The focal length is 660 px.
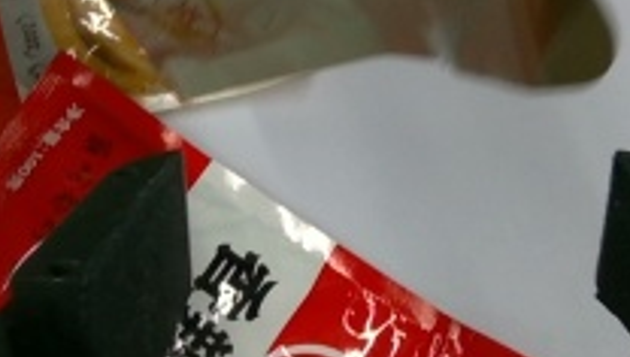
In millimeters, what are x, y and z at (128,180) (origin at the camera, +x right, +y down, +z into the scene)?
(-25, 0, 91)

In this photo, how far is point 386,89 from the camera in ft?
0.925

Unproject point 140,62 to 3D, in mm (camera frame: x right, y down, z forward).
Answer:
(-66, -44, 250)

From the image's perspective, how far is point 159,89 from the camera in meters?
0.254

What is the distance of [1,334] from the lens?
6.6cm

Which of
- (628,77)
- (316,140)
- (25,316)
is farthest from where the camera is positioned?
(628,77)

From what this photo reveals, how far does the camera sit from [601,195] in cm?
29.0

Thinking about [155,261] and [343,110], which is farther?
[343,110]

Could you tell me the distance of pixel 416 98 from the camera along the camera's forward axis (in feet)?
0.931

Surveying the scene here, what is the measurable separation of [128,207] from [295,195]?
0.180 metres

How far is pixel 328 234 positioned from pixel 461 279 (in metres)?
0.058

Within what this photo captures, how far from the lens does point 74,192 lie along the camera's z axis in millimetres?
227

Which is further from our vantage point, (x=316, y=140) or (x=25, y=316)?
(x=316, y=140)

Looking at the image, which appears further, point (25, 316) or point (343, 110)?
point (343, 110)

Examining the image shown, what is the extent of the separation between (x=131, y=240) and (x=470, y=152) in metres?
0.222

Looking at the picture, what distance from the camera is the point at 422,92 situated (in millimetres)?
285

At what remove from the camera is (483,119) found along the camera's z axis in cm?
28.8

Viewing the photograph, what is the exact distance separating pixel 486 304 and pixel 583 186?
0.240 ft

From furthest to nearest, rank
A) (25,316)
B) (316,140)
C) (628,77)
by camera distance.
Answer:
1. (628,77)
2. (316,140)
3. (25,316)

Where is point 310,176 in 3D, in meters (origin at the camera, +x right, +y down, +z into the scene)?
(-0.002, -0.001, 0.265)

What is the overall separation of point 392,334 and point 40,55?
165 mm

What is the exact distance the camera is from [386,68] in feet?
0.934

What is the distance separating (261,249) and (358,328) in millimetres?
47
